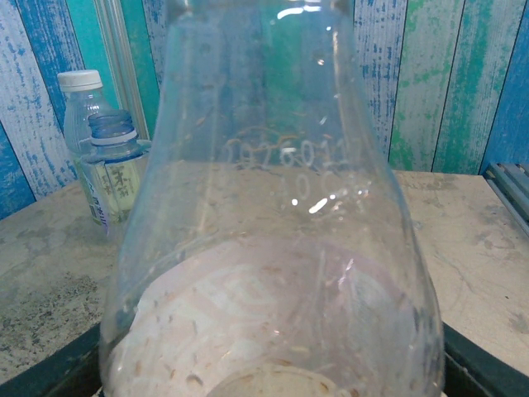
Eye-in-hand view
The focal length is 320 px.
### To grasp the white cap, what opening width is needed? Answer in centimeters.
2.0 cm

